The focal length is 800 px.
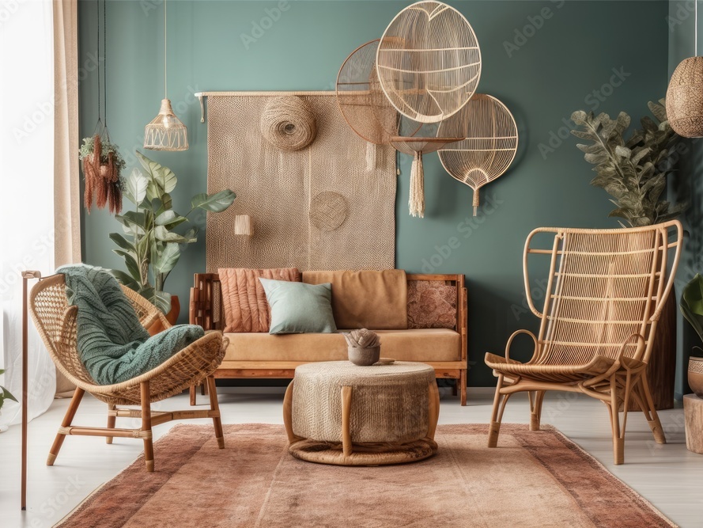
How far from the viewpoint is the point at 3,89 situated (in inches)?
176

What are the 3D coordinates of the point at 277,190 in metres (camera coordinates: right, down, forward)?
(-0.54, -0.54, 5.91)

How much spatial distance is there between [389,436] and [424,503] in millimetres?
569

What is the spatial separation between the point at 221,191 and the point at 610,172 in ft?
8.82

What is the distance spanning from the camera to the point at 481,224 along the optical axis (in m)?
5.87

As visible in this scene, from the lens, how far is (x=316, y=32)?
590 cm

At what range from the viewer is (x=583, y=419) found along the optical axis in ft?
15.4

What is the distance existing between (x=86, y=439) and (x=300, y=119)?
8.94 ft

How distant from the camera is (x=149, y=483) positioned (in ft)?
10.6

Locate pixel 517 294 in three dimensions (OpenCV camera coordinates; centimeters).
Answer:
(122, 22, 587)

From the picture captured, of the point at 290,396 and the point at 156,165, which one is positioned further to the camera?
the point at 156,165

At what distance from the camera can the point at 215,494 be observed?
3.08 meters

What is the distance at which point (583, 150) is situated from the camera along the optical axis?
5.36 metres

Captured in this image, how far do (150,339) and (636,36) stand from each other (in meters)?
4.22

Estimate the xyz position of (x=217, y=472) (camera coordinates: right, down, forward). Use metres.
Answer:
(-0.57, 0.89, 3.41)

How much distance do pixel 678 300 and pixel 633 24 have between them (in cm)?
203

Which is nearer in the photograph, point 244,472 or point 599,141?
point 244,472

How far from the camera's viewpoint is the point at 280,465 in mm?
3528

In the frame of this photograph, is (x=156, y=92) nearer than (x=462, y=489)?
No

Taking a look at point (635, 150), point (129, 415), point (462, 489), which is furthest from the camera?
point (635, 150)

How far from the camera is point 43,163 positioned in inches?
201

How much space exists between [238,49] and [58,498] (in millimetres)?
3783

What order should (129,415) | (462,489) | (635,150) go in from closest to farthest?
1. (462,489)
2. (129,415)
3. (635,150)
